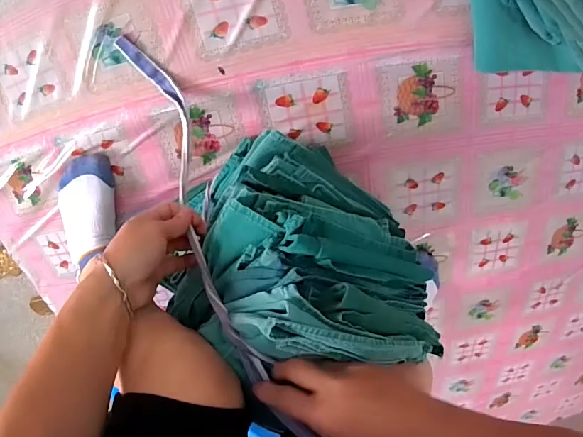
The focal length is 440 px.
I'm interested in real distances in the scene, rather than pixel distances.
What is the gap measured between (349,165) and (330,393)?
37.1 cm

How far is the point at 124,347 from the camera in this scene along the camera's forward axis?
0.34 metres

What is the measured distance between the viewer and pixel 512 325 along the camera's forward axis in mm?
850

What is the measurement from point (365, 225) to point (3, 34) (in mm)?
507

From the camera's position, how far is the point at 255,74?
0.51 metres

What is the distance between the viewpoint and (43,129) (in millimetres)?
531

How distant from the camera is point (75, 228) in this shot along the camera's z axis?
59.8cm

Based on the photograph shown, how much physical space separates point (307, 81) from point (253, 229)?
0.815ft

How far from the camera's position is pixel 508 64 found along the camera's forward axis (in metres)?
0.48

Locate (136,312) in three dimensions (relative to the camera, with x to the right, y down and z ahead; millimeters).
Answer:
(-137, 84, 366)

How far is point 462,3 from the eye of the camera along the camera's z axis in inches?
17.84

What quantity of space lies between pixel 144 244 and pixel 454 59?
0.43m

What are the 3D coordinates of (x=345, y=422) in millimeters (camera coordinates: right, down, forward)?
(40, 138, 275)

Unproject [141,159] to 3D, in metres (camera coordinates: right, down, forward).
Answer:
(-0.209, -0.085, 0.584)

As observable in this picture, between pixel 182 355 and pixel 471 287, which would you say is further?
pixel 471 287

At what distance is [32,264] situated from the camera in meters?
0.70

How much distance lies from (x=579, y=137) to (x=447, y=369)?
1.995 feet

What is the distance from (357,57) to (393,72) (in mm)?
51

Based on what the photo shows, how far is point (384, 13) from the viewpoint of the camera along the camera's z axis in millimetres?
465
